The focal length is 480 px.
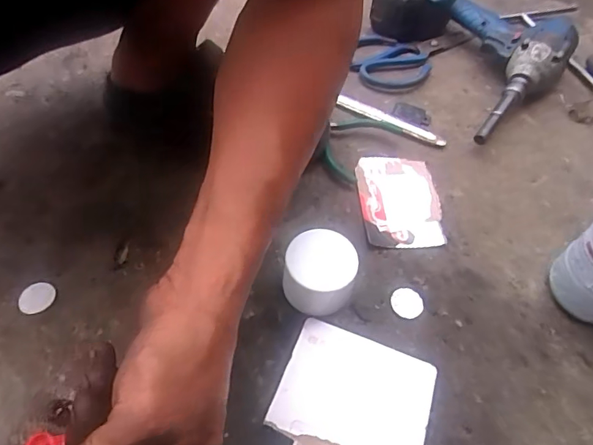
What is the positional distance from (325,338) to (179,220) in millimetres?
171

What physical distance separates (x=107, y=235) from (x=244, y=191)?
226 millimetres

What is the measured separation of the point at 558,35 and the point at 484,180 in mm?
227

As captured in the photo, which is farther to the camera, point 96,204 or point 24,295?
point 96,204

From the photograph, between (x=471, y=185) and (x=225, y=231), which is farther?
(x=471, y=185)

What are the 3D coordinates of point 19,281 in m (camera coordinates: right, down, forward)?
(-0.228, 0.048, 0.404)

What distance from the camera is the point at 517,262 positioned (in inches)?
17.22

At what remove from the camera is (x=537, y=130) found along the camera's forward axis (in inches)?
21.67

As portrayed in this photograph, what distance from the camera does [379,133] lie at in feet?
1.75

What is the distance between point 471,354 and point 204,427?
240 millimetres

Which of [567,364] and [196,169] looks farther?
[196,169]

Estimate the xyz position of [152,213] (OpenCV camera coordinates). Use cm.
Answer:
(-13.5, -0.9, 45.3)

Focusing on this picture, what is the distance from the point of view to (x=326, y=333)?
1.270 feet

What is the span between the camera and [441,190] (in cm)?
47.9

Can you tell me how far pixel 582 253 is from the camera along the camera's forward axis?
0.37m

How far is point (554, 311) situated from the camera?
409mm

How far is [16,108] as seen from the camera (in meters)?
0.54

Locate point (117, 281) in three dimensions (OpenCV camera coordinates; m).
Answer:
(-0.149, 0.049, 0.407)

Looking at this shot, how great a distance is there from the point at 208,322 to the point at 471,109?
45.5cm

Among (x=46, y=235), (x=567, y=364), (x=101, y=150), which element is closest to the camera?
(x=567, y=364)

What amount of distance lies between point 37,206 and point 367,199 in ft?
1.02

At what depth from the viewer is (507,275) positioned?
1.407 feet

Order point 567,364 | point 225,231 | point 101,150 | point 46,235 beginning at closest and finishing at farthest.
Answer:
point 225,231
point 567,364
point 46,235
point 101,150
